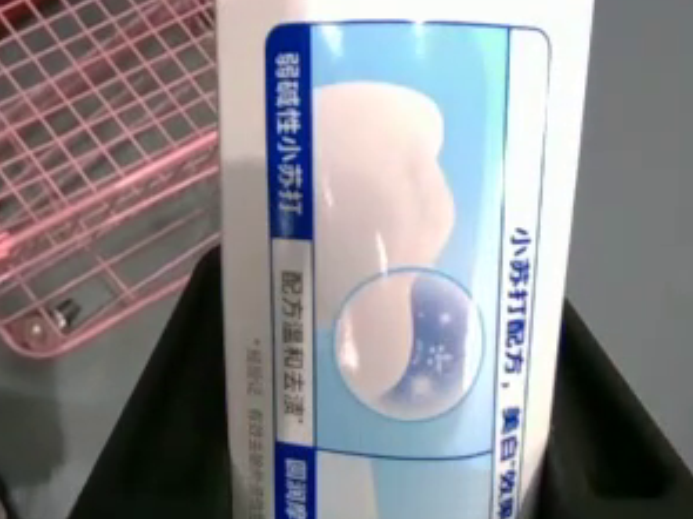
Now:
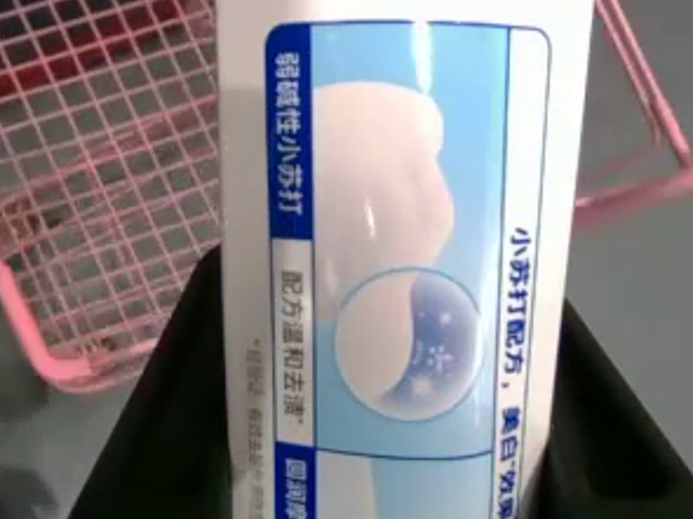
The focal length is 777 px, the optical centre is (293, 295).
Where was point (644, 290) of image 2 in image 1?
[595, 155]
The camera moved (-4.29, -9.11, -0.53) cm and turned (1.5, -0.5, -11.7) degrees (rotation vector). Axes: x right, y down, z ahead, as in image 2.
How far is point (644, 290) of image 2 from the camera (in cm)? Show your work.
Same point in image 1: (595, 155)
Lens distortion: small
With the camera's turn undone = (595, 155) rotated by (-1.5, 0.5, 11.7) degrees = (622, 240)
Disparity in y = 240 − 290 = -50 px
Pixels from centre = 240 − 295 = -55 px
Depth = (focal length × move down − pixels from centre × move ahead) ÷ disparity = (777 × (-9.11) − (-55) × (-0.53)) ÷ (-50) = (-7078.47 − 29.15) ÷ (-50) = -7107.62 ÷ (-50) = 142.2 cm
